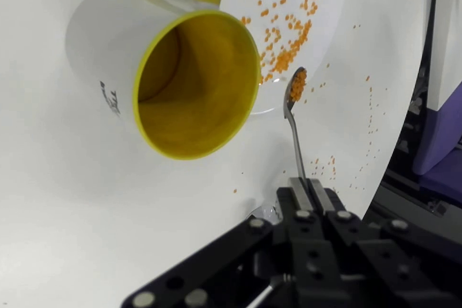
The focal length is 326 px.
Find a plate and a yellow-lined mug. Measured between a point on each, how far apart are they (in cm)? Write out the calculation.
Plate: at (327, 26), depth: about 35.1 cm
Yellow-lined mug: at (169, 79), depth: about 25.1 cm
Difference across the image: about 16.9 cm
Depth difference = 35.1 - 25.1 = 10.0 cm
Straight-line distance = sqrt(difference across the image^2 + depth difference^2) = sqrt(16.9^2 + 10.0^2) = 19.6 cm
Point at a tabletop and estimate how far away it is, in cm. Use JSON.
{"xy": [35, 189], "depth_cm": 23.6}
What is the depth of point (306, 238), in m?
0.107
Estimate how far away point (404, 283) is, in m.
0.084
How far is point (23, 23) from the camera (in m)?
0.187
